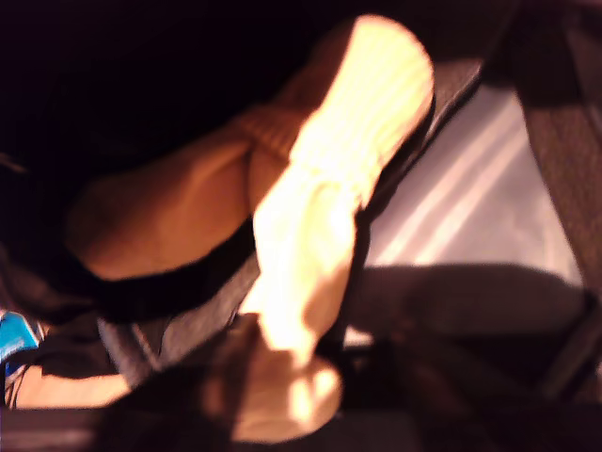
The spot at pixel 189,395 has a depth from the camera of 8.6 centimeters.
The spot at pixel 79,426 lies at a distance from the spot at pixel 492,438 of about 6.5 centimeters.
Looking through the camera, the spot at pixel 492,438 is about 7.4 centimeters away.
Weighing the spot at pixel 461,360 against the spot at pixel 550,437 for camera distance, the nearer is the spot at pixel 550,437.
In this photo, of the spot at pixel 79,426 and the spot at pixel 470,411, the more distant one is the spot at pixel 470,411.
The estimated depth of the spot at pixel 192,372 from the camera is 9.4 centimeters.
